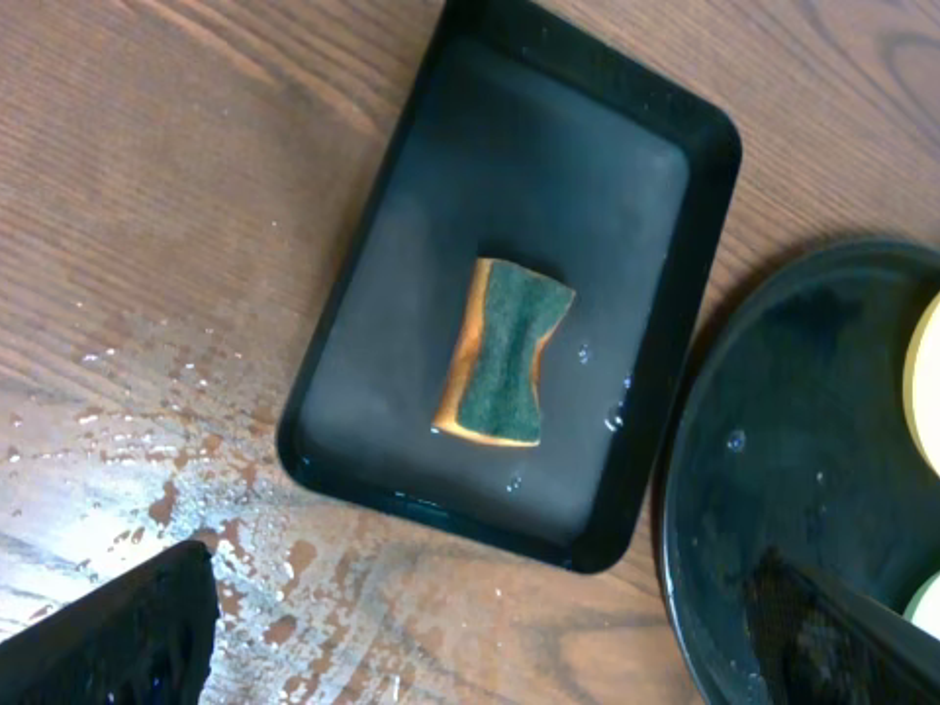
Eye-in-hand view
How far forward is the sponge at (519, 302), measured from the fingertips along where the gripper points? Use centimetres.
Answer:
23.4
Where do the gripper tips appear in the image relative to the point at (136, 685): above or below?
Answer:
above
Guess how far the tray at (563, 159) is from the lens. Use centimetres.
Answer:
37.1
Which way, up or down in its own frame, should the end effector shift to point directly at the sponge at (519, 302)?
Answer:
down
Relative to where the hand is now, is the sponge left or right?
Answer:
right
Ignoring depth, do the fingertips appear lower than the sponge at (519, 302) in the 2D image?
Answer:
yes
